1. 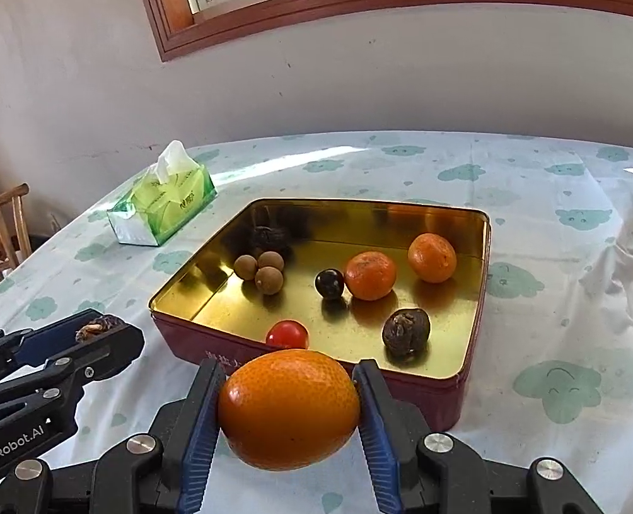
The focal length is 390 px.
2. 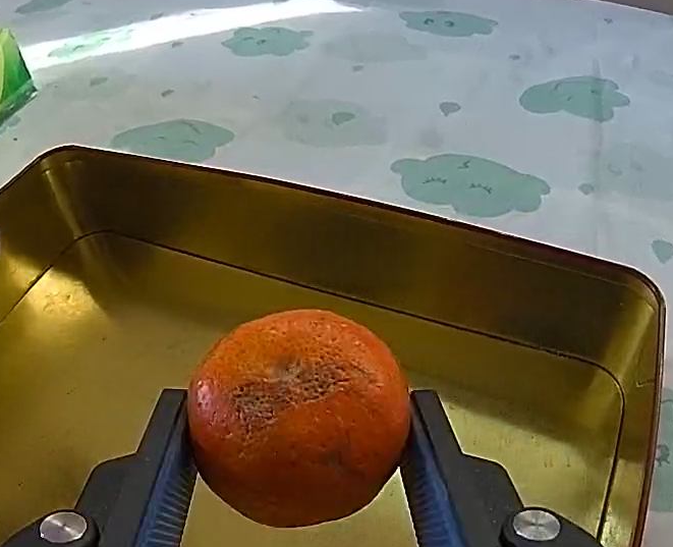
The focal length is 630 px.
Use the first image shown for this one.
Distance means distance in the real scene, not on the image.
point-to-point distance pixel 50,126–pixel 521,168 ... 67in.
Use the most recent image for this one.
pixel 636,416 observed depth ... 6in.
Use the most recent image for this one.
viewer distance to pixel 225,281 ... 10in.
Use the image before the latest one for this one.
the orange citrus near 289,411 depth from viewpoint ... 4in.
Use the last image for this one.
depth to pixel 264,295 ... 9in.
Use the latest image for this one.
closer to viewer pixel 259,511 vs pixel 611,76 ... Pixel 259,511.
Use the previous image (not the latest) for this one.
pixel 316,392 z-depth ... 4in.
